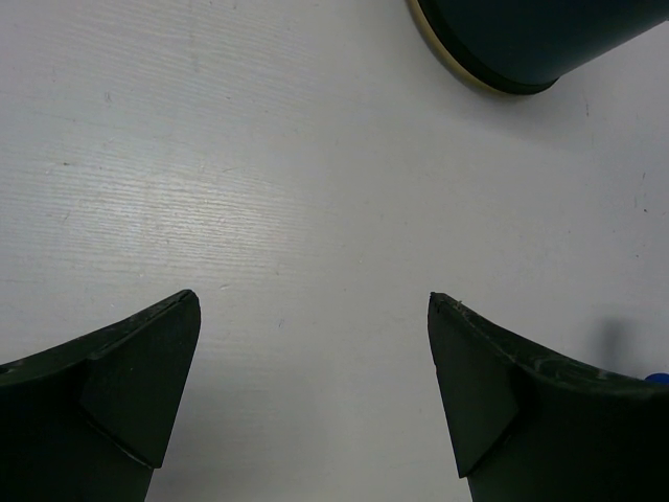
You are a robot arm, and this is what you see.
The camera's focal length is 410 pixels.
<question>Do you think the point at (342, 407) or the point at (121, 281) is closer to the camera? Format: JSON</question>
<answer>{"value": "point at (121, 281)"}</answer>
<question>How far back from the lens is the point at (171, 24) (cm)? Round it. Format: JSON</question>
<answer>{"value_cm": 29}</answer>
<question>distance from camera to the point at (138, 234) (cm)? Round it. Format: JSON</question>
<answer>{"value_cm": 26}</answer>
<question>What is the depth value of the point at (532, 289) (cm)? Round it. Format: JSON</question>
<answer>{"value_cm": 41}</answer>
